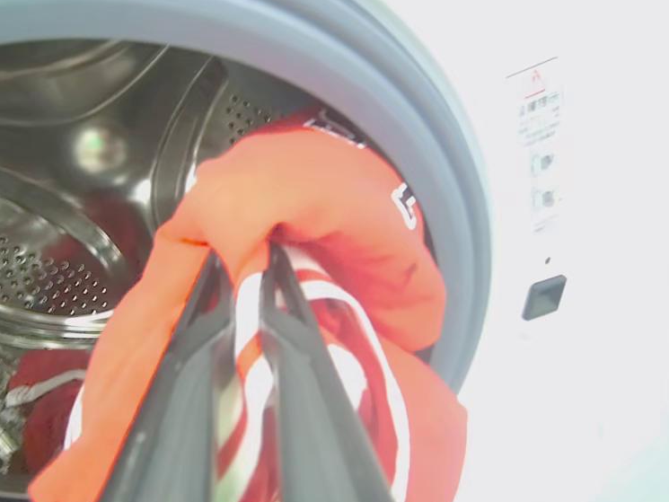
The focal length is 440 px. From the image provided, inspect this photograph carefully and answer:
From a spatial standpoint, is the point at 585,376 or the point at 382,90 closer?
the point at 382,90

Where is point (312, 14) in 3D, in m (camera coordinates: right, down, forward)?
(-0.006, -0.070, 0.128)

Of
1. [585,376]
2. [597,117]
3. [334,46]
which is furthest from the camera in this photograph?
[585,376]

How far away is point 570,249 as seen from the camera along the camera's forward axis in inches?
9.08

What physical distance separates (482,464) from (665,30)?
0.26 metres

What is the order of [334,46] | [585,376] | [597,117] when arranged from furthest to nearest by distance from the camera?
[585,376], [597,117], [334,46]

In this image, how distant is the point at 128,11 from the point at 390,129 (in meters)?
0.09

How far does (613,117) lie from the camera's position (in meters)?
0.20

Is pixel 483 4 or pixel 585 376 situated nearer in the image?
pixel 483 4

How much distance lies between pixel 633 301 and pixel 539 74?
14.4 cm

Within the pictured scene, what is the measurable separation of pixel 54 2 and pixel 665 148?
9.28 inches

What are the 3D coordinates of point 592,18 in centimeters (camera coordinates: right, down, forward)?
(9.2, -8.4, 16.8)

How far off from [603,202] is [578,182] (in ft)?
0.07

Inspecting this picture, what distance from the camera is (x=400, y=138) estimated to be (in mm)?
165

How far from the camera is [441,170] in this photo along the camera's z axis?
0.583ft

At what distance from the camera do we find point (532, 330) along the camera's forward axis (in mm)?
251

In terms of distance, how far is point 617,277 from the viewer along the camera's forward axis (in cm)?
25.1

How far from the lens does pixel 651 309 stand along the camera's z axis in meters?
0.25

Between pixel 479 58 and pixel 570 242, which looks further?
pixel 570 242

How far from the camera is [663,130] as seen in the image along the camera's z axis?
0.20 metres

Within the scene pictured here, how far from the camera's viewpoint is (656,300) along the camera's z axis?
24.7cm

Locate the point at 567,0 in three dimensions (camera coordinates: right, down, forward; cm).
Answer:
(8.0, -8.7, 16.1)
